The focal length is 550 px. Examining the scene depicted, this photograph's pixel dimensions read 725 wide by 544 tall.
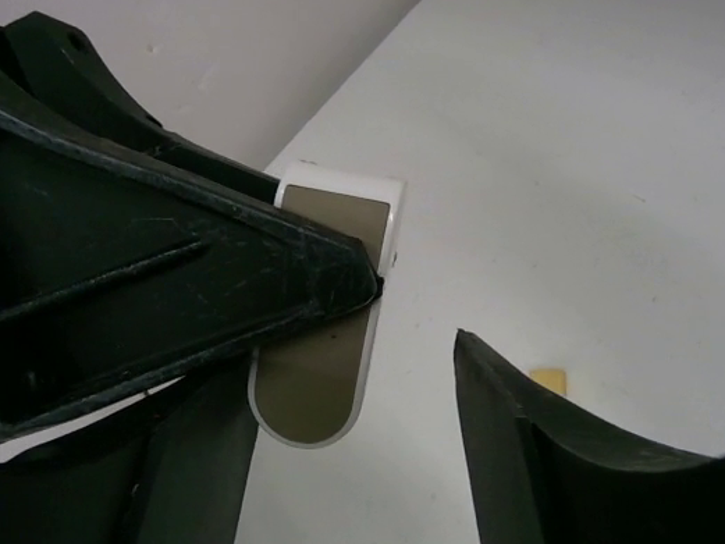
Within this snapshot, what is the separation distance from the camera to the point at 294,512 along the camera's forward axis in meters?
0.419

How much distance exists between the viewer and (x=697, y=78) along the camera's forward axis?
0.412 meters

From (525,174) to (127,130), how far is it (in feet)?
1.209

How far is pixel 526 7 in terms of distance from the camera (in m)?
0.557

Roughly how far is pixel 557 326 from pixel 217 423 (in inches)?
12.43

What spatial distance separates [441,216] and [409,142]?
0.109 m

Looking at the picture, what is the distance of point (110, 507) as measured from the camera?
66mm

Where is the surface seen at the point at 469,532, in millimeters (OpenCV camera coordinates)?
(68, 165, 343)

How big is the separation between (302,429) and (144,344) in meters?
0.039

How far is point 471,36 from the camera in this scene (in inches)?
22.93

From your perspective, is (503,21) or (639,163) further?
(503,21)

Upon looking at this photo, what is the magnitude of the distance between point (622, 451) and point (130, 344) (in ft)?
0.316

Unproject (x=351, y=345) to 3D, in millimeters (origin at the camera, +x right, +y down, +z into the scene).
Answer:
(-2, 16, 123)

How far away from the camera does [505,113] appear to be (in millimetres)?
502

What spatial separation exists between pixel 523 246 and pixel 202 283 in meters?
0.347

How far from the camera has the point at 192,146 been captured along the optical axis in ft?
0.502

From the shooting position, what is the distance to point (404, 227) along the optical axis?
1.642ft

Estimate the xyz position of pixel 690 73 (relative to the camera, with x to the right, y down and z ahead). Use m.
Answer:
(0.255, -0.155, 0.417)

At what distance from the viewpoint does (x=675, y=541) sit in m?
0.045

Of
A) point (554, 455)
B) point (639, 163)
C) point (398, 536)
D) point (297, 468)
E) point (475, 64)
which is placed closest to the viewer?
point (554, 455)

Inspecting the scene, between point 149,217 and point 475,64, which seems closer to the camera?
point 149,217

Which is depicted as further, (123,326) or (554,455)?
(123,326)

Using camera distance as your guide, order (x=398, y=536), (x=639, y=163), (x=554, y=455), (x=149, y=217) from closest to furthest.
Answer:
1. (x=554, y=455)
2. (x=149, y=217)
3. (x=398, y=536)
4. (x=639, y=163)
